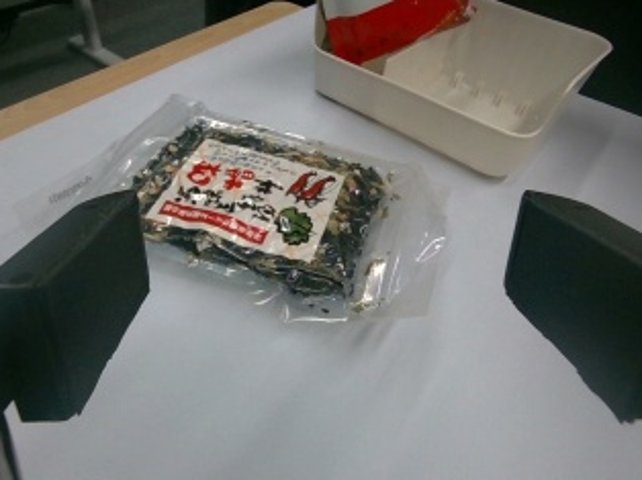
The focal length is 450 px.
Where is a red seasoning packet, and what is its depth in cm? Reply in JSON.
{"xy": [379, 19], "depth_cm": 38.9}
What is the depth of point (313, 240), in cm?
29.8
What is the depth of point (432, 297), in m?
0.296
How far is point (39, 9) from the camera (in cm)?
198.2
